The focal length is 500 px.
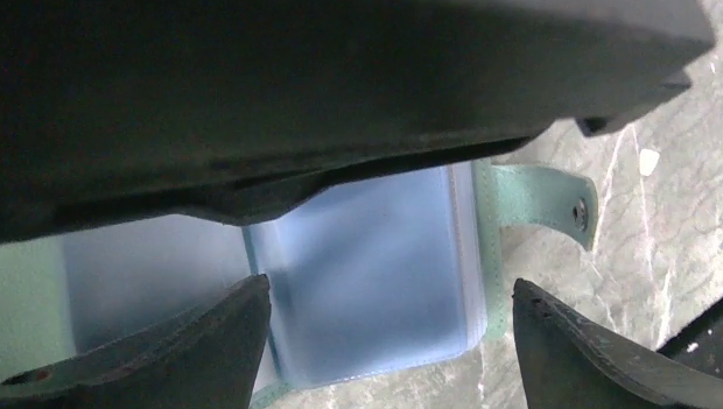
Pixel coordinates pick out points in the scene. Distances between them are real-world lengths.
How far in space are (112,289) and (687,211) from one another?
20.4 centimetres

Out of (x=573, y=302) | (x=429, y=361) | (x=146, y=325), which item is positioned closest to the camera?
(x=146, y=325)

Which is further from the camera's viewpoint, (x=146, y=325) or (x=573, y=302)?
(x=573, y=302)

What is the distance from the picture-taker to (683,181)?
0.19 m

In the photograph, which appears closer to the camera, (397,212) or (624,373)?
(624,373)

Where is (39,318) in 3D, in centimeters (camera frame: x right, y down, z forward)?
(-8.0, 2.9, 13.2)

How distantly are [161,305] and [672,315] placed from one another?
7.60 inches

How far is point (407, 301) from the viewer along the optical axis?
16.2 cm

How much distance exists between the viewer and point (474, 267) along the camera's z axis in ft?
0.57

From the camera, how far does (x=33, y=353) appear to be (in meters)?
0.13

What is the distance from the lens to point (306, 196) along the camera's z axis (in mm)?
111

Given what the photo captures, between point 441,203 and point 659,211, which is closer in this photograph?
point 441,203

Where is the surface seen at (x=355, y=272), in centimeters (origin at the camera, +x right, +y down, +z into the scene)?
(-0.2, 2.1, 15.8)

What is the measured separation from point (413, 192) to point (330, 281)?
0.04 m

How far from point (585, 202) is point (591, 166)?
0.02m

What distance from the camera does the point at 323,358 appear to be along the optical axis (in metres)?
0.16

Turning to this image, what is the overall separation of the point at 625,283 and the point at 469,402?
0.08 metres

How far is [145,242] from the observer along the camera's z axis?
14.4 centimetres

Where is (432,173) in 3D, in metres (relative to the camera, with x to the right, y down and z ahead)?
(0.024, -0.010, 0.165)

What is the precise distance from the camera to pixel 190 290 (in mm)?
149

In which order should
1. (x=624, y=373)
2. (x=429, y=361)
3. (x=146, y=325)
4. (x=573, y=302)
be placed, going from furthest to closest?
(x=573, y=302) → (x=429, y=361) → (x=146, y=325) → (x=624, y=373)

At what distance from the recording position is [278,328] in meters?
0.16

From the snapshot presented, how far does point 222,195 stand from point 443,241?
0.298 ft
